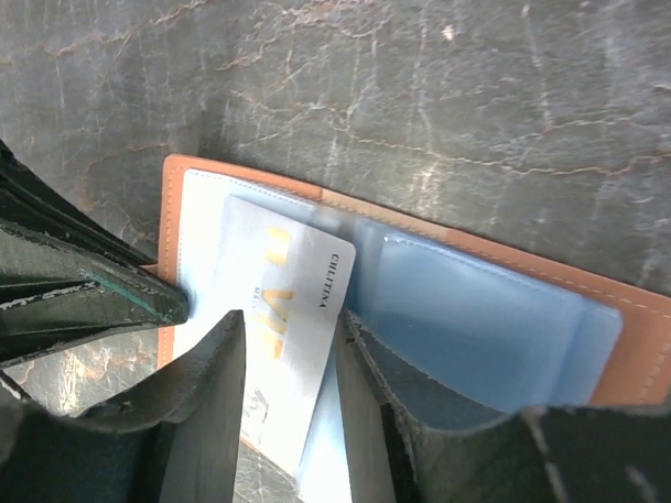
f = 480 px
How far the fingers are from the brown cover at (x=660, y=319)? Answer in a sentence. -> It's 9.5 cm.
